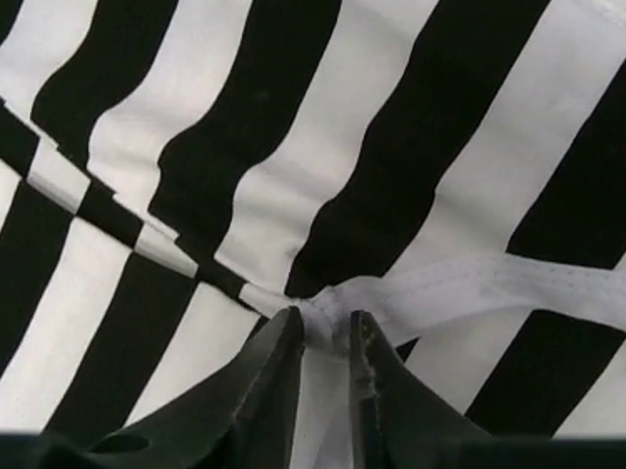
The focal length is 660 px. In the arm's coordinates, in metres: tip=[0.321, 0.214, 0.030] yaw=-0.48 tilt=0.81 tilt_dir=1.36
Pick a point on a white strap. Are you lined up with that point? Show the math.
White strap: at (601, 304)
Spot straight below the gripper: (331, 322)
Gap right in the image: about 0.059 m
Gap up in the image: about 0.009 m
Image right, in the arm's axes = (cos(yaw), sin(yaw)) = (cos(-0.48), sin(-0.48)) = (0.887, -0.462)
Image up, in the arm's axes = (-sin(yaw), cos(yaw)) = (0.462, 0.887)
Move = gap right * image right + gap up * image up = 0.059 * (0.887, -0.462) + 0.009 * (0.462, 0.887) = (0.056, -0.019) m
Target = tip + move = (0.321, 0.214) + (0.056, -0.019) = (0.377, 0.195) m
Distance to move = sqrt(0.056^2 + (-0.019)^2) = 0.059 m
Lined up (within 0.02 m)? 0.059 >= 0.02, so no
